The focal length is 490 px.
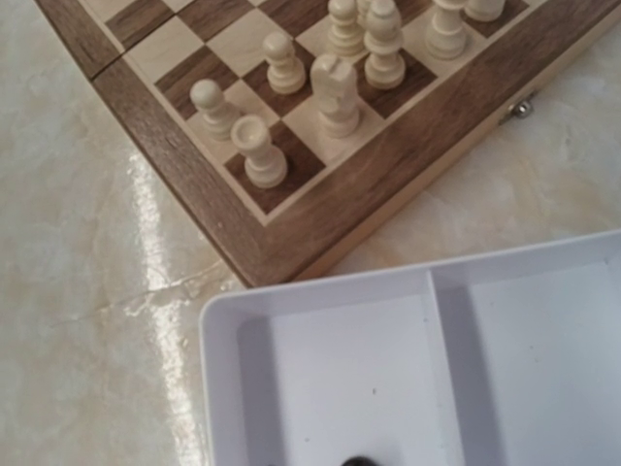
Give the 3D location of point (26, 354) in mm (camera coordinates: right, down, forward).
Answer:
(-133, 58, 214)

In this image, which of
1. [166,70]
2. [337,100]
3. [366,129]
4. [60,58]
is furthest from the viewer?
[60,58]

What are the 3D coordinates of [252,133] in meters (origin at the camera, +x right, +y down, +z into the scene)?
(-0.018, -0.035, 0.171)

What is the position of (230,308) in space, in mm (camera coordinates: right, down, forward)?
(-28, 27, 180)

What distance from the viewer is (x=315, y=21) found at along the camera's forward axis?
21.6 cm

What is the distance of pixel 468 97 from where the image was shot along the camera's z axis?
192 mm

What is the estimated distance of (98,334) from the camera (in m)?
0.212

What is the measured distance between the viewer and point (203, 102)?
7.12 inches

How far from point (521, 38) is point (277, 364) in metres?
0.173

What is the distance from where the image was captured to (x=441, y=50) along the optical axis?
7.70 inches

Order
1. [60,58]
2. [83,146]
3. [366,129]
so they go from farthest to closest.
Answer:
[60,58]
[83,146]
[366,129]

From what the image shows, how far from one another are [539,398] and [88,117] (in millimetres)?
254

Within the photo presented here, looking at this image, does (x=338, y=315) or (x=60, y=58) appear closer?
(x=338, y=315)

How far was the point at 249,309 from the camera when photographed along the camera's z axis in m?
0.187

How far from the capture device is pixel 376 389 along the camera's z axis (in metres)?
0.184

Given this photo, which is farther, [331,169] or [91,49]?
[91,49]

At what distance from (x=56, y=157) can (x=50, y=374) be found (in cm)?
11.4

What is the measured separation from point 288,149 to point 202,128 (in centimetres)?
4.0

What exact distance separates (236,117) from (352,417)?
128 millimetres

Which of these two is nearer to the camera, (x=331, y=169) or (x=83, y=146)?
(x=331, y=169)

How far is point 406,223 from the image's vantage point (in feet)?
0.673

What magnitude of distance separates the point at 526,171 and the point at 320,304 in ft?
0.348

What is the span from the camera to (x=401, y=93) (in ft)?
0.647
